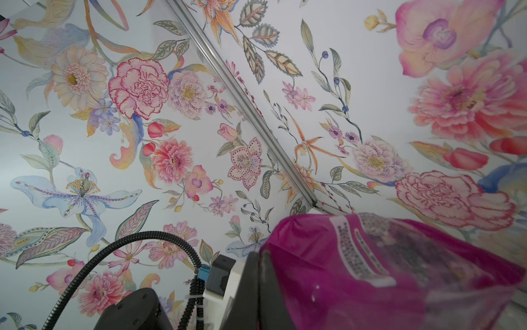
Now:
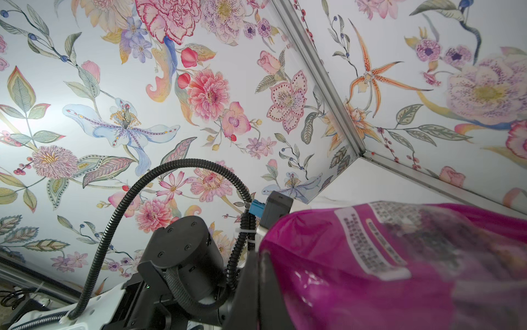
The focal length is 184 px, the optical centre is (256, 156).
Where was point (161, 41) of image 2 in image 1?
[130, 117]
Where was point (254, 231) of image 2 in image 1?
[202, 296]
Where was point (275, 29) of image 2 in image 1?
[231, 107]
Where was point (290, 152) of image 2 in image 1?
[252, 207]
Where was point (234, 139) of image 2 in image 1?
[197, 199]
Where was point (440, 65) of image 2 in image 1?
[344, 142]
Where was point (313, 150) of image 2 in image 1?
[272, 203]
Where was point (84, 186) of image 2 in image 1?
[18, 266]
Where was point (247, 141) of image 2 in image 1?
[210, 200]
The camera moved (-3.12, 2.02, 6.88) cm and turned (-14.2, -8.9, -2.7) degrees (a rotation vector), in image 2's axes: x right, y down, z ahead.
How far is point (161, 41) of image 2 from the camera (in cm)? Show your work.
In image 1: (130, 117)
Lens distortion: small, but non-square pixels can throw off triangulation
Depth ≈ 46.6 cm
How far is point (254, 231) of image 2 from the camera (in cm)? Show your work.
In image 1: (202, 296)
Lens distortion: small, but non-square pixels can throw off triangulation
Depth ≈ 19.3 cm
